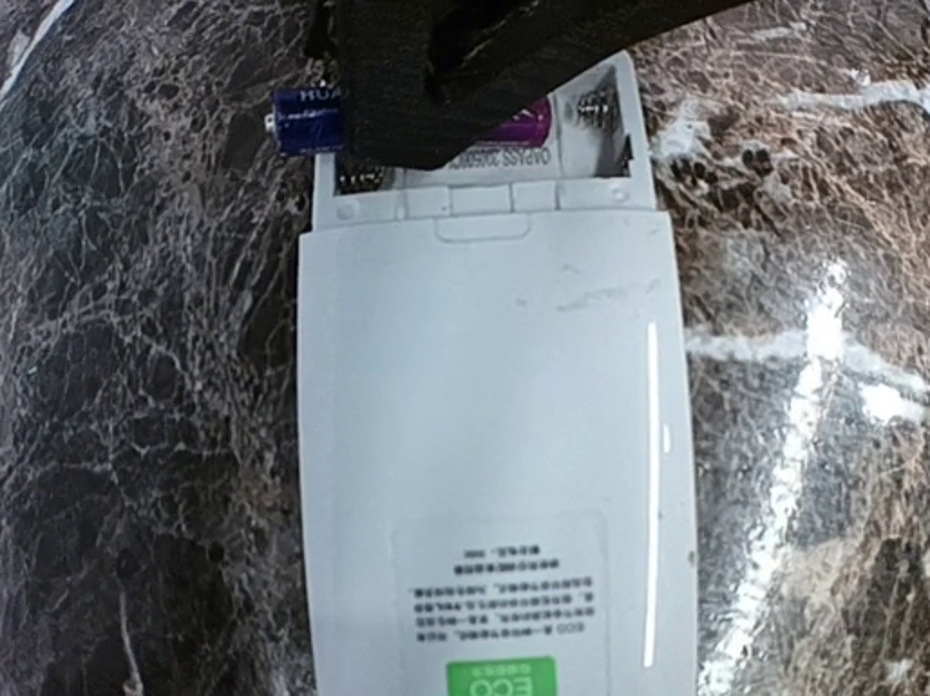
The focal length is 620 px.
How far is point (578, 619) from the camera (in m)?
0.079
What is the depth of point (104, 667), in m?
0.100
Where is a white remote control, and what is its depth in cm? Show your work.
Location: (487, 523)
Edges: (301, 474), (692, 457)
Size in the image = √((692 - 301)² + (474 - 457)²) = 391 px
Actual size ≈ 5.3 cm
Depth = focal length × actual size / size in the image = 620 × 5.3 / 391 = 8.4 cm
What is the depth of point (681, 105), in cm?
9.9
